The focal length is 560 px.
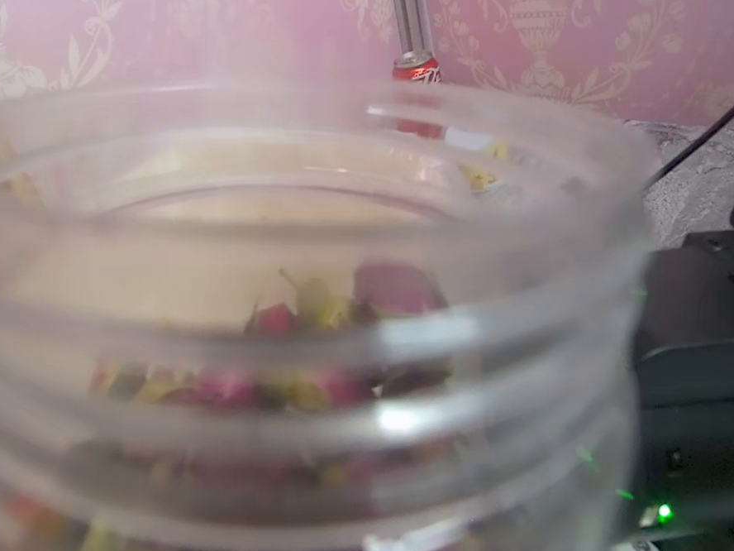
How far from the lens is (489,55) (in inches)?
34.80

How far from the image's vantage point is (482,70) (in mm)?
908

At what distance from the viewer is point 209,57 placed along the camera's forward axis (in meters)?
0.65

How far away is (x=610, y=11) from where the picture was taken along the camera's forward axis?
0.75 metres

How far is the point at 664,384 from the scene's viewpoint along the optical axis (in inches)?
5.88

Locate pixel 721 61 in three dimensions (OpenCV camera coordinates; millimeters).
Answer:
(411, -242, 714)

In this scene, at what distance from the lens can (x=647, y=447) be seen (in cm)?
15.2

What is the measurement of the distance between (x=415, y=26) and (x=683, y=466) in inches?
34.28

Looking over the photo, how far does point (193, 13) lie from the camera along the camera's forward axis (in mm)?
620

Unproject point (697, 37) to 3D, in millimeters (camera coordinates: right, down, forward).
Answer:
(387, -270, 712)

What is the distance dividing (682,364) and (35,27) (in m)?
0.59

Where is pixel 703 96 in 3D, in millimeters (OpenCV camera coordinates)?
(409, -213, 749)

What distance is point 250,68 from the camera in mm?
705

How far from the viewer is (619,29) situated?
0.76 metres

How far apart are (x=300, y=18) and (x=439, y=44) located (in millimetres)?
278
